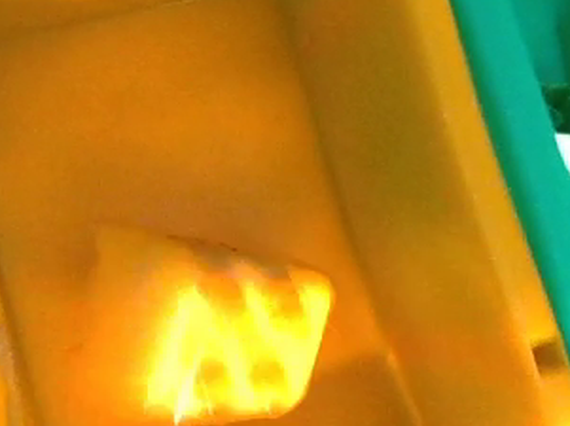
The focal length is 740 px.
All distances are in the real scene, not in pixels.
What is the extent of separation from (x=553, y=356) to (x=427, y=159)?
0.047 metres

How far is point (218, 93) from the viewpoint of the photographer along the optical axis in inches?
8.41

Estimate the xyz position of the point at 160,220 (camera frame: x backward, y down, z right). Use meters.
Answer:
(-0.207, 0.002, -0.035)

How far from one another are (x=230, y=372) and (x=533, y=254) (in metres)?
0.071

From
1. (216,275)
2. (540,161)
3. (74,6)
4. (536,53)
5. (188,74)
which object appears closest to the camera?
(540,161)

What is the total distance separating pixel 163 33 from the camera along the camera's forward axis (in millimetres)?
211

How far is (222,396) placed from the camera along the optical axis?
0.171 metres

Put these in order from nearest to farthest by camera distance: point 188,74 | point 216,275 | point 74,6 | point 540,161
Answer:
point 540,161 → point 216,275 → point 74,6 → point 188,74

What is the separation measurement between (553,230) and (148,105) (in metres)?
0.115

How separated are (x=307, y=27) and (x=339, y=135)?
1.21 inches

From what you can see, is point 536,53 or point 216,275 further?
point 536,53

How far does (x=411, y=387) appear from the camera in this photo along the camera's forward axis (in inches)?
8.12

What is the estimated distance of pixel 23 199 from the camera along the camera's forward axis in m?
0.198

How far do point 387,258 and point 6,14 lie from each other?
0.384ft

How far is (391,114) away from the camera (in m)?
0.171

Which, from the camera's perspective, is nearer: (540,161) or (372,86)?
(540,161)

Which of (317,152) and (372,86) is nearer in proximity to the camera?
(372,86)

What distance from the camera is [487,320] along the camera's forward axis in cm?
15.6

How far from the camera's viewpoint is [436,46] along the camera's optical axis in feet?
0.492

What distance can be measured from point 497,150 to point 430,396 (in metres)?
0.075

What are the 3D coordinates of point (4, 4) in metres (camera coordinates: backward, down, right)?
(-0.177, -0.051, -0.069)

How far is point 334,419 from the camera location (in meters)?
0.212

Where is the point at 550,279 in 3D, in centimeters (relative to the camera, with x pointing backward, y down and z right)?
(-14.9, 1.3, 5.2)
